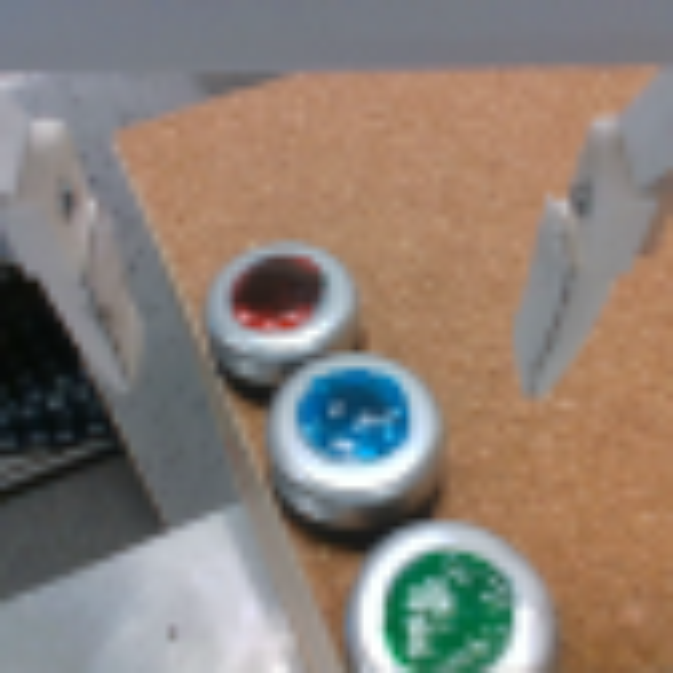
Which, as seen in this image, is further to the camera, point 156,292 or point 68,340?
point 68,340

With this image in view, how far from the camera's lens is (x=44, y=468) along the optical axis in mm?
1830

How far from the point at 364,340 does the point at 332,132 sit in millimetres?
165

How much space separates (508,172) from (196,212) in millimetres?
171

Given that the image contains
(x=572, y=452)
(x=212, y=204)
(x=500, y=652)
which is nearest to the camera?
(x=500, y=652)

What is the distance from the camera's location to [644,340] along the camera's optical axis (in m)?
0.373

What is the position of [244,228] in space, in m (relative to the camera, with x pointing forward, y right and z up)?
(0.449, -0.054, 0.058)

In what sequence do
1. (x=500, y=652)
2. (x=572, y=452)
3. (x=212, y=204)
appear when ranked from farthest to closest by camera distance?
(x=212, y=204) > (x=572, y=452) > (x=500, y=652)

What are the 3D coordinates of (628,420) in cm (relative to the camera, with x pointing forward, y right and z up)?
(34.8, 11.6, -3.4)

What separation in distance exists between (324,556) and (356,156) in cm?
24.3

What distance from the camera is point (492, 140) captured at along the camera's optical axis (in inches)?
18.68

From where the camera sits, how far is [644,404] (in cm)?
35.2

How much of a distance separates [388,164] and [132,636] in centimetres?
50.6

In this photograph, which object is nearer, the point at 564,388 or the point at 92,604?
the point at 564,388

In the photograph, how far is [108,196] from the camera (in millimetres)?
1204

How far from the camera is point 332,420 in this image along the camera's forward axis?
31.2 centimetres

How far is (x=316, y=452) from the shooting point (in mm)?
306

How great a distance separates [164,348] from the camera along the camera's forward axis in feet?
4.676

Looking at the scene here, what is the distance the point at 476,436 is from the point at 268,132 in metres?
0.244

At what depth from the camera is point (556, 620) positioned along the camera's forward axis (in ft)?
0.907

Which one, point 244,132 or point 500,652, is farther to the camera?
point 244,132

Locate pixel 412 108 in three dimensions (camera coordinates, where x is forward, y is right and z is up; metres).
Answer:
(0.502, 0.040, 0.137)

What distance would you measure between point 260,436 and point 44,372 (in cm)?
164.1
